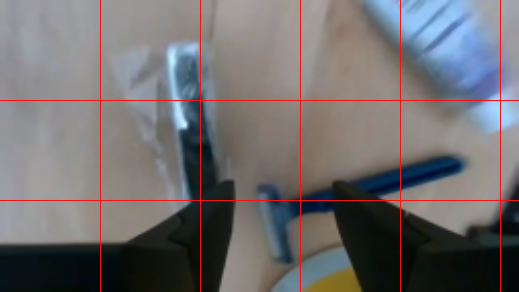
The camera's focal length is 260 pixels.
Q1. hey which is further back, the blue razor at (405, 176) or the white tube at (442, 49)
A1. The farther one is the blue razor.

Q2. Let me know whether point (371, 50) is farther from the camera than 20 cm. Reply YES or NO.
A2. NO

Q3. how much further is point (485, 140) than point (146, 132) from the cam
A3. Close to 4.2 cm.

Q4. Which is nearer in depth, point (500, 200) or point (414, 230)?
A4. The closer one is point (414, 230).

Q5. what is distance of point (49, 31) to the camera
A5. About 9.3 cm.

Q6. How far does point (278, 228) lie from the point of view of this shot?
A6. About 12.9 cm from the camera.

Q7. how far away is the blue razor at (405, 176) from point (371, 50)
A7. ~7.0 cm

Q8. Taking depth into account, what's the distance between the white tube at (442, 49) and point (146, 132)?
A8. My estimate is 13.1 cm.

